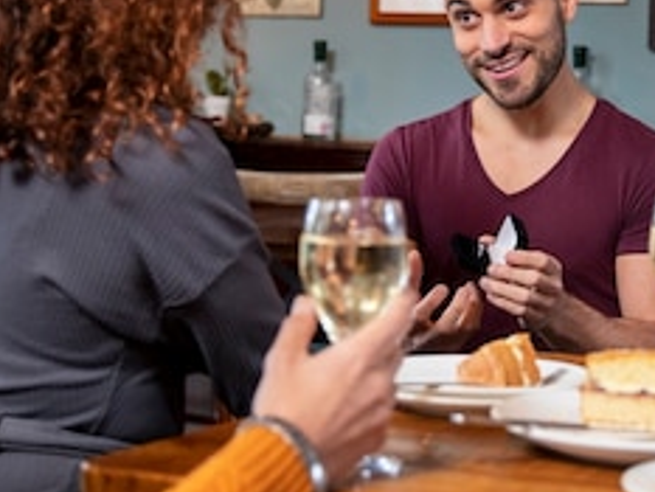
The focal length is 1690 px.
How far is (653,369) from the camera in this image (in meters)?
1.49

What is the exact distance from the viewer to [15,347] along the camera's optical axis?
64.7 inches

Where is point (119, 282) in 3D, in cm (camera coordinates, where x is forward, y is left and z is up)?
(162, 19, -3)

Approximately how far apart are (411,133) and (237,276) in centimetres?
119

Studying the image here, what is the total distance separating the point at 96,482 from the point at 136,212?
283mm

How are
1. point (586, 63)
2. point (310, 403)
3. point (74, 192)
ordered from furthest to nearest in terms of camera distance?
point (586, 63) > point (74, 192) > point (310, 403)

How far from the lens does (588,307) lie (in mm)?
2407

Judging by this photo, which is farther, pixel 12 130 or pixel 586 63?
pixel 586 63

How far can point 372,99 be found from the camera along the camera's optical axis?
5.88 metres

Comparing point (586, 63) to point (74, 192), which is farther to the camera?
point (586, 63)

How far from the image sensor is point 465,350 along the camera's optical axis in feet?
7.74

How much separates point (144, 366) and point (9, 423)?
14 centimetres

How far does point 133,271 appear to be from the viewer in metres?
1.62

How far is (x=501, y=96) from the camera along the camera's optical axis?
2707mm

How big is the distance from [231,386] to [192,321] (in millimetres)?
78

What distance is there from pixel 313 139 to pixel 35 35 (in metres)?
4.15

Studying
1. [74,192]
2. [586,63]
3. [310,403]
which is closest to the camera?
[310,403]

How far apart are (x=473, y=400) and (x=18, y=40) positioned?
1.85ft

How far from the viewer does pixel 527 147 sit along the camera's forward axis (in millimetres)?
2720

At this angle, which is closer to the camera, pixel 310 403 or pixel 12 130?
pixel 310 403

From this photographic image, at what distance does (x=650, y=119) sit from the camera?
5414 mm

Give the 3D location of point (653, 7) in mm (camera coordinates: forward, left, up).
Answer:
(5368, -1048, 772)

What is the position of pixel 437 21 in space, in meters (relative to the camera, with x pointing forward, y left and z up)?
(5.73, -0.37, 0.76)
